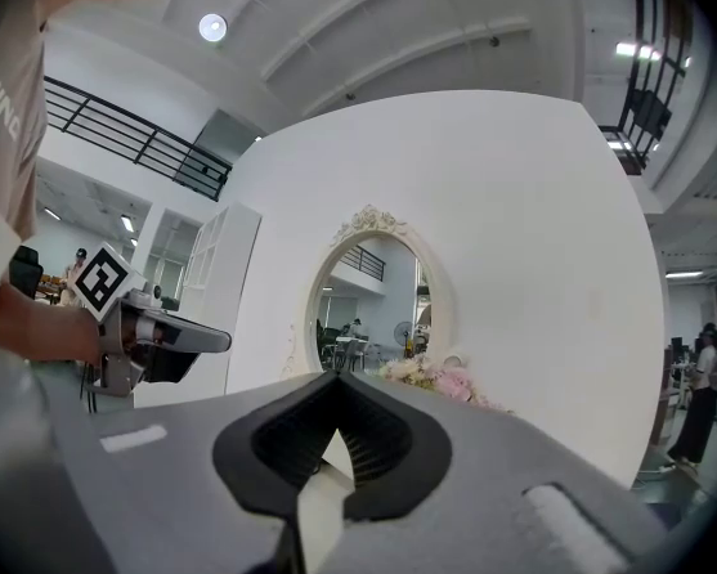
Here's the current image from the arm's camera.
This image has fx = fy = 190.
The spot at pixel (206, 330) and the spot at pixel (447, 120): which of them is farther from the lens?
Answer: Farther: the spot at pixel (447, 120)
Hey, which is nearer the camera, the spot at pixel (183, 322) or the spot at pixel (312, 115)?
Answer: The spot at pixel (183, 322) is the nearer one.
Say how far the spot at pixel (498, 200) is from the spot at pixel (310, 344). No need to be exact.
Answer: My estimate is 76 cm.
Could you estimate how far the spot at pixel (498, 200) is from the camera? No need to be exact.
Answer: The spot at pixel (498, 200) sits about 45 cm away.
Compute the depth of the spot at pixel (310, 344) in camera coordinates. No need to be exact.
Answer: It's 70 cm away.
